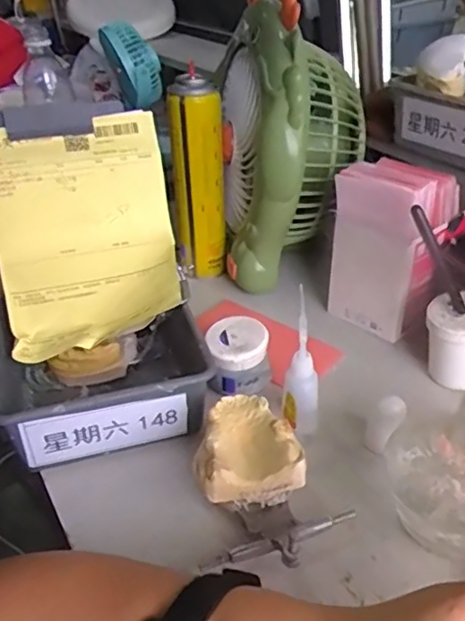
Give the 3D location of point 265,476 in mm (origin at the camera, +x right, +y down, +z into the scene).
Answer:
(21, 104, 359)

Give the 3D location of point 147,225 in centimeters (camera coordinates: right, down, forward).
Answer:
(-7.6, -7.5, 52.7)

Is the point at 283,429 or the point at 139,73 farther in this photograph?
the point at 139,73

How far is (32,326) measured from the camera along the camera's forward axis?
48.7cm

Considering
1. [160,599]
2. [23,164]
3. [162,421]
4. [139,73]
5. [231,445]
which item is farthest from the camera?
[139,73]

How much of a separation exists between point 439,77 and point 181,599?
1.582 feet

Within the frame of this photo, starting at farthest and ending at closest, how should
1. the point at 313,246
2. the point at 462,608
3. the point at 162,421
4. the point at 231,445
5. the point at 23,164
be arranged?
1. the point at 313,246
2. the point at 23,164
3. the point at 162,421
4. the point at 231,445
5. the point at 462,608

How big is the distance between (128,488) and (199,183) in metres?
0.332

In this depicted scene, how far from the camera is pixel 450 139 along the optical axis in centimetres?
54.3

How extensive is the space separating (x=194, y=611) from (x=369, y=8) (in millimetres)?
654

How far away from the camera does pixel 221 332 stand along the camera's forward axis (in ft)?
1.581

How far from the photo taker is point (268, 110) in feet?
1.744

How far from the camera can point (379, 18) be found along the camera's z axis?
671 mm

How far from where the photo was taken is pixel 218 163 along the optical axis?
2.007ft

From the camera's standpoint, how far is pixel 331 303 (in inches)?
23.02

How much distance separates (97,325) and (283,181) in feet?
0.697

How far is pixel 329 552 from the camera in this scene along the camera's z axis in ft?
1.190

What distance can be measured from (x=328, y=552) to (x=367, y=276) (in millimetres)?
267

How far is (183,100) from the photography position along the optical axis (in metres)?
0.568

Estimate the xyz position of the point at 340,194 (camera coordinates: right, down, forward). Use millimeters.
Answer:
(96, -103, 518)

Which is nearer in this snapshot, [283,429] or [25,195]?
[283,429]

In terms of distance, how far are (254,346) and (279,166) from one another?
0.582 ft

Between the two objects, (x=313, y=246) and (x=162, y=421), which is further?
(x=313, y=246)
